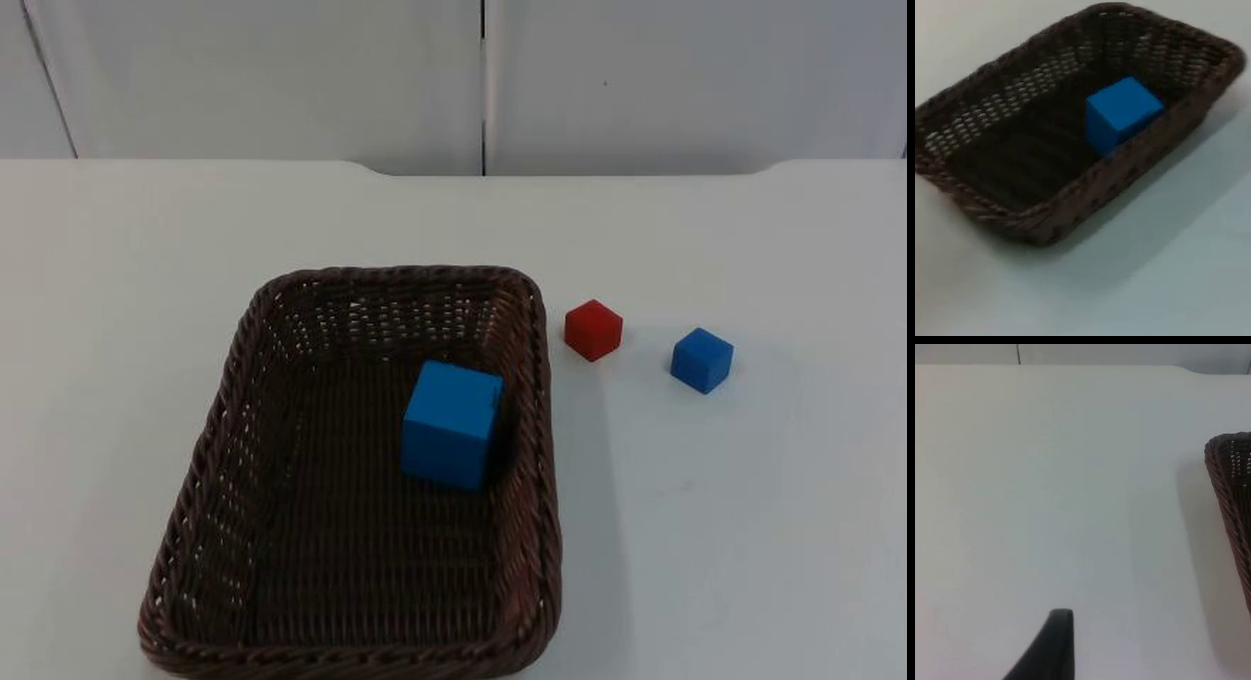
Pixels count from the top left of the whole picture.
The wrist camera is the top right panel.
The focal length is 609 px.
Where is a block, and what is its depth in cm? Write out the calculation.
Position in the image: (1124, 112)
Endpoints: (1085, 136), (1147, 88)
Span in pixels = sqrt((1147 - 1085)**2 + (136 - 88)**2) = 78 px
Real span ~ 7.1 cm
Distance = focal length * real span / span in pixels = 609 * 7.1 / 78 = 55.4 cm
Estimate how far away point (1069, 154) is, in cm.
57.3
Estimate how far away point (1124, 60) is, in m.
0.65
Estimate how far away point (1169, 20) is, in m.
0.61
